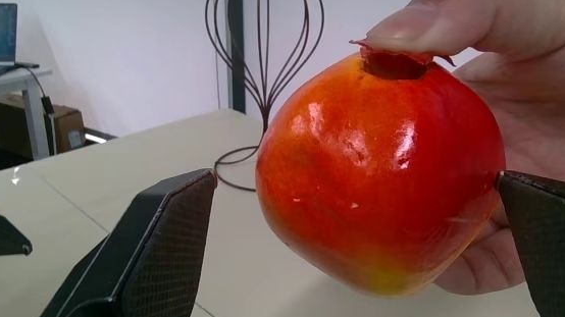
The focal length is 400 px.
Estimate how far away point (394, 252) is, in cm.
10.0
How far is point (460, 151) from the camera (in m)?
0.100
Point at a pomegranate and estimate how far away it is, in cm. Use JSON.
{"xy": [381, 186], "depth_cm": 8.7}
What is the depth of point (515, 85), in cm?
13.7
